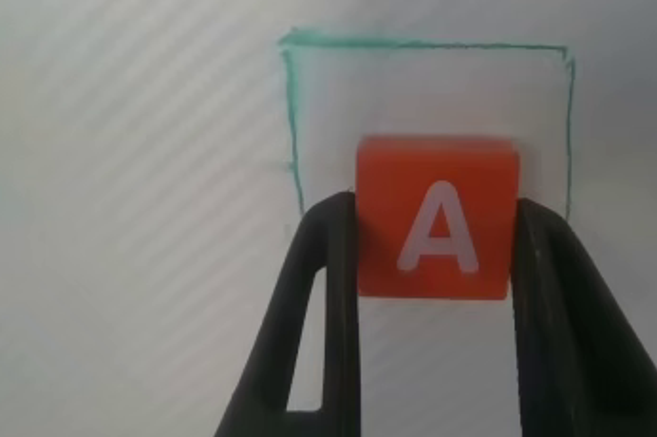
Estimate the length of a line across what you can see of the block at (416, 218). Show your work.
True span: about 2.9 cm
Edges: (359, 218), (513, 218)
Span in the image = 513 - 359 = 154 px
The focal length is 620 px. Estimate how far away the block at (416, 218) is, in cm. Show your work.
Distance = focal length * true span / span in the image = 620 * 2.9 / 154 = 11.7 cm
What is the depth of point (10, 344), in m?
0.15
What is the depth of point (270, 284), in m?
0.14
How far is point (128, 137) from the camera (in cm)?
12.8
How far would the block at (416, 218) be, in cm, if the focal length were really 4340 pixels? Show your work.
Distance = focal length * true span / span in the image = 4340 * 2.9 / 154 = 81.7 cm
